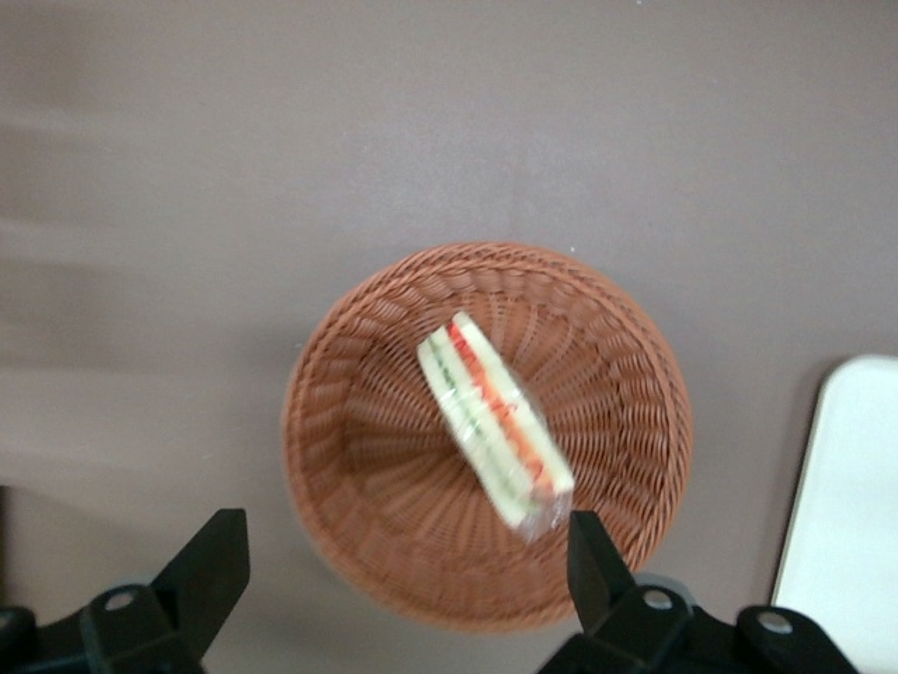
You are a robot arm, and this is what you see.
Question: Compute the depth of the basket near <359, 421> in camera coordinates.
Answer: 0.433 metres

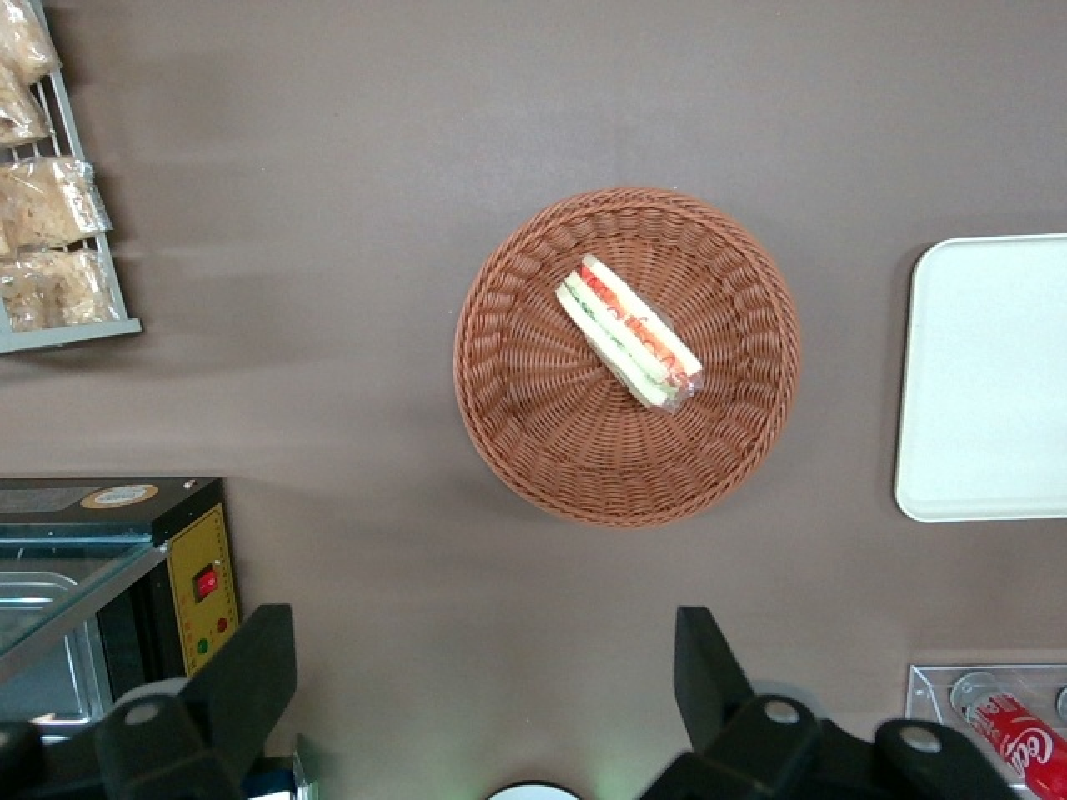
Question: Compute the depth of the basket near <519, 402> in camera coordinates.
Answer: 0.603 metres

